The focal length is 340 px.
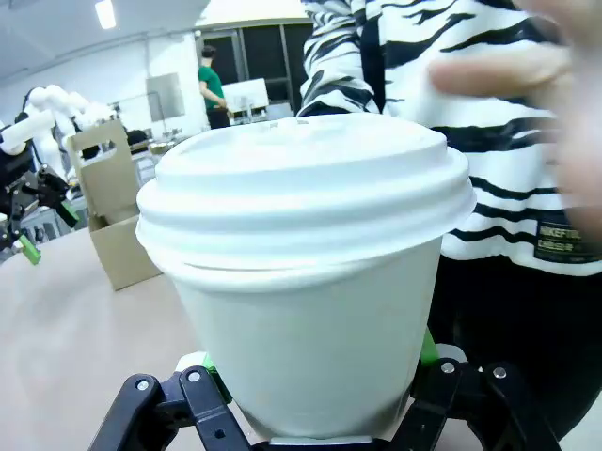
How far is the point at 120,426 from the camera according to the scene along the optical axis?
7.3cm

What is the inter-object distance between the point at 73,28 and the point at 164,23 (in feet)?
5.037

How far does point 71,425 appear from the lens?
0.713 feet

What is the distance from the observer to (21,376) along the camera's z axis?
26.9cm

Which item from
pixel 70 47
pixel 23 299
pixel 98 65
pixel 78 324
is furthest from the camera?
pixel 98 65

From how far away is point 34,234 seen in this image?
1680 mm

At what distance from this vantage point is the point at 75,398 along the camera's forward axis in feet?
0.810

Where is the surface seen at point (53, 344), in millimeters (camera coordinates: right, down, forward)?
(-303, 136, 324)

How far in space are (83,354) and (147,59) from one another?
6.018m

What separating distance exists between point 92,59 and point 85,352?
6139 mm

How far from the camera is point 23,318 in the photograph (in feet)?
1.246

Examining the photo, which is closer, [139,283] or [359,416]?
[359,416]

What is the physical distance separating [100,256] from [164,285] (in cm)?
9.9

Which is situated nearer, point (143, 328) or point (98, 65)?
point (143, 328)

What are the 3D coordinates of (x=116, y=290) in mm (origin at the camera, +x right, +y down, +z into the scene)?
(-261, 81, 430)

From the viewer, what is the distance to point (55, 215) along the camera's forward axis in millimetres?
1682

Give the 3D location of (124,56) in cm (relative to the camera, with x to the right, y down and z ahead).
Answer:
(-298.5, -298.6, 470.6)

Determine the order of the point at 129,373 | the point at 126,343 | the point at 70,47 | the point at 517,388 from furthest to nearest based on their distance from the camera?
1. the point at 70,47
2. the point at 126,343
3. the point at 129,373
4. the point at 517,388

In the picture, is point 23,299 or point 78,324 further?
point 23,299

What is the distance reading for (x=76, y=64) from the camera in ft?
14.409

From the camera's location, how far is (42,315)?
38.6cm

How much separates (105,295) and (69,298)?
2.96 inches

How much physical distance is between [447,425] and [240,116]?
535.1 centimetres
